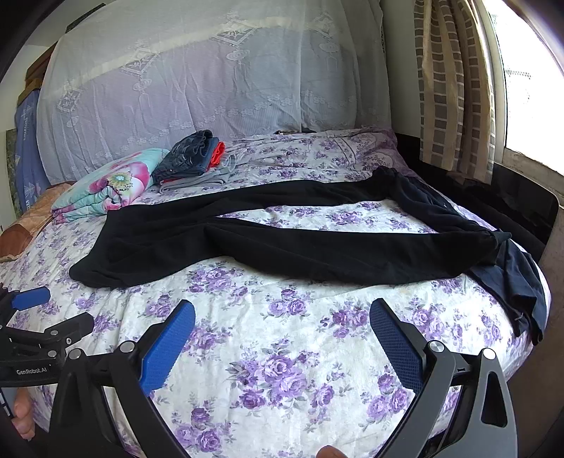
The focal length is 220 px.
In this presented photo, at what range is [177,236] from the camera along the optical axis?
0.311m

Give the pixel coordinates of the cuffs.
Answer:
(494, 239)

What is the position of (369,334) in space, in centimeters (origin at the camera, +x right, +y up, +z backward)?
(8.6, -9.4, -18.8)

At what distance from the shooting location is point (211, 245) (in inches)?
12.35

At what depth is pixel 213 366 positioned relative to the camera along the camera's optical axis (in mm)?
162

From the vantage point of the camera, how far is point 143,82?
60.5 centimetres

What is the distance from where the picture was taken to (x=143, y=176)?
59.7cm

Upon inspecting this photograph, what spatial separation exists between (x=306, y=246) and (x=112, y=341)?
0.287 metres

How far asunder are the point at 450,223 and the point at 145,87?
3.860 ft

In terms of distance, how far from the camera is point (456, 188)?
21.97 inches

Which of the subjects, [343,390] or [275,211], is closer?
[343,390]

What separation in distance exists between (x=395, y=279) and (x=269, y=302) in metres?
0.159

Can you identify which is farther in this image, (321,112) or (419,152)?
(321,112)

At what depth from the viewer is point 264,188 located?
513mm

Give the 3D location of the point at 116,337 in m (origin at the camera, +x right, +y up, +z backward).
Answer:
(-0.197, -0.115, -0.179)

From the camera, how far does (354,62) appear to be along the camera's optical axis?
26.91 inches

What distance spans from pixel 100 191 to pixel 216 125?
53.7cm

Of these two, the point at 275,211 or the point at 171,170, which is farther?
the point at 171,170
